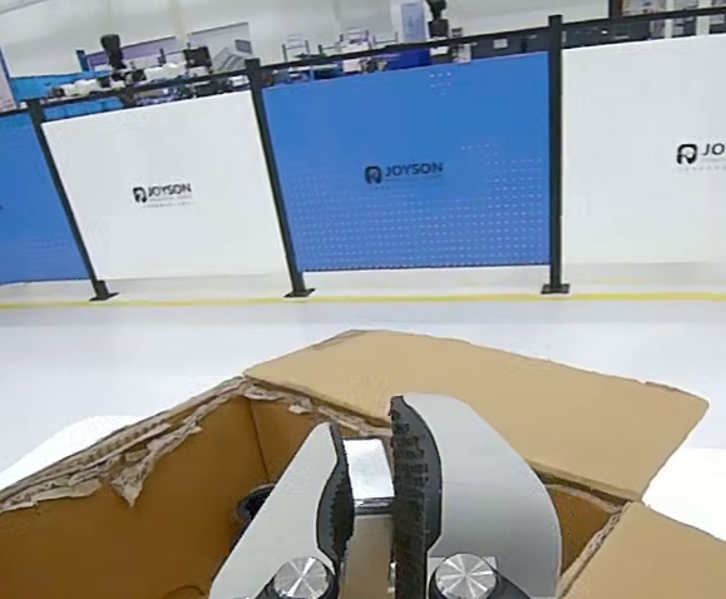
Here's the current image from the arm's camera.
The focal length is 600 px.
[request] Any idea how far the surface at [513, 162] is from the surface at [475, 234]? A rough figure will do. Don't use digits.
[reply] thirty-nine centimetres
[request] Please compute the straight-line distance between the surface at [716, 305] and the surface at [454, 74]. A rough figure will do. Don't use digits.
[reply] one hundred fifty-seven centimetres
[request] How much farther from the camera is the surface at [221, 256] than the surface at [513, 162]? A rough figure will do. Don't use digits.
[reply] seventy-four centimetres
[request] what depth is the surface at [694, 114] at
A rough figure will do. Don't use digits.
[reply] two hundred sixty centimetres
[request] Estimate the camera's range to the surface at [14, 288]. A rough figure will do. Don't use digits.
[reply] four hundred forty centimetres
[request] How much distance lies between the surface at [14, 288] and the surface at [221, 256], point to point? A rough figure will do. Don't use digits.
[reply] one hundred sixty-nine centimetres
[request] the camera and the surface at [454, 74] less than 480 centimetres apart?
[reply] yes
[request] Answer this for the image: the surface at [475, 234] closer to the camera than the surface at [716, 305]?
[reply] no
